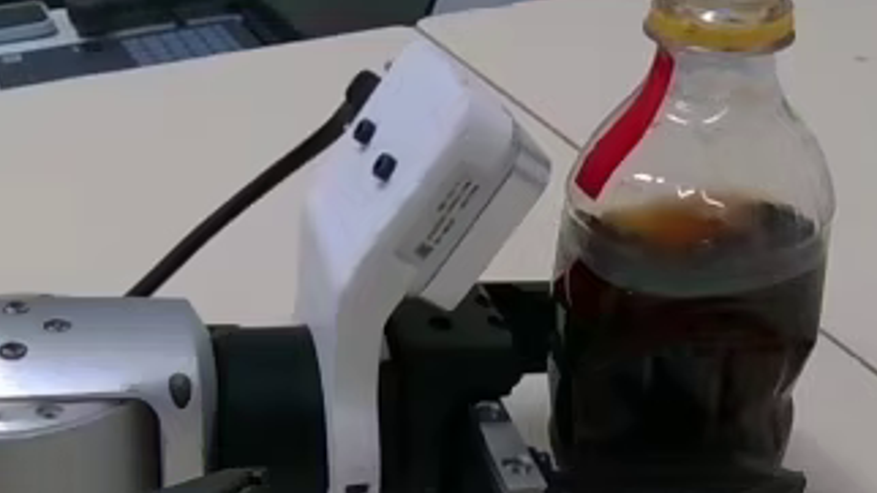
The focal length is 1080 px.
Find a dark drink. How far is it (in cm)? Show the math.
Location: (684, 298)
Edge pixels: (559, 335), (815, 335)
Span in the image = 815 - 559 = 256 px
True span: about 6.1 cm
Distance = focal length * true span / span in the image = 1080 * 6.1 / 256 = 25.7 cm
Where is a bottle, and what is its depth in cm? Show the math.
Location: (695, 224)
Edge pixels: (568, 196), (830, 230)
Span in the image = sqrt((830 - 568)^2 + (230 - 196)^2) = 264 px
True span: about 6.0 cm
Distance = focal length * true span / span in the image = 1080 * 6.0 / 264 = 24.5 cm
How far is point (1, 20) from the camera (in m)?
1.054
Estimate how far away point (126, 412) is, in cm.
21.2
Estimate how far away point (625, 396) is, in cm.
25.4
